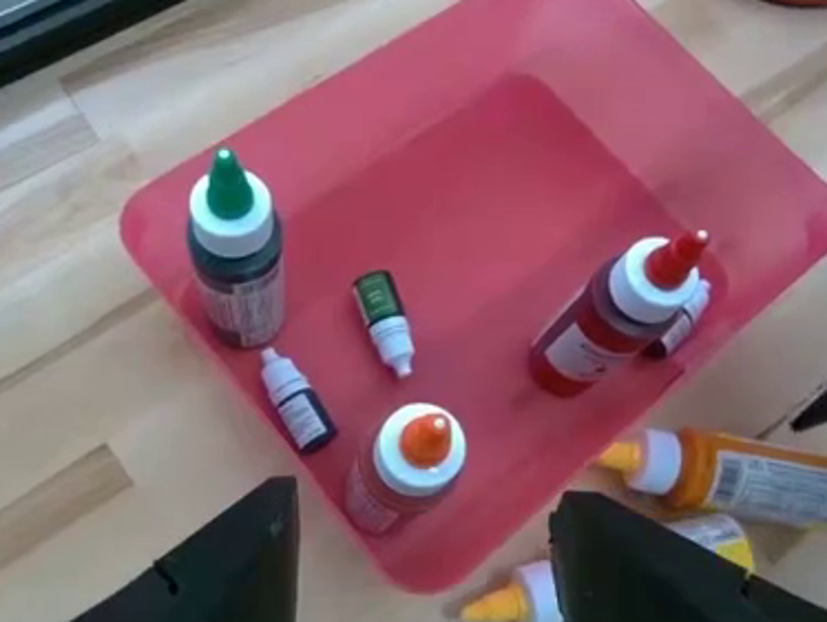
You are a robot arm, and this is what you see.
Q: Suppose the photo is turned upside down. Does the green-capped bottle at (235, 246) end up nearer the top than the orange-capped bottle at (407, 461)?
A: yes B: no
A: B
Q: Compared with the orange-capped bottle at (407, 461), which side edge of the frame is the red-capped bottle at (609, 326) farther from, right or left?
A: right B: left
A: B
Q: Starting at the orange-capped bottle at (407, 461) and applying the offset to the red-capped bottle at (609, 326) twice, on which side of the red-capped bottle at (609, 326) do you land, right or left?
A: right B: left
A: A
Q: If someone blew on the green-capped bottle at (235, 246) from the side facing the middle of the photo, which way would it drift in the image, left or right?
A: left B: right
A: A
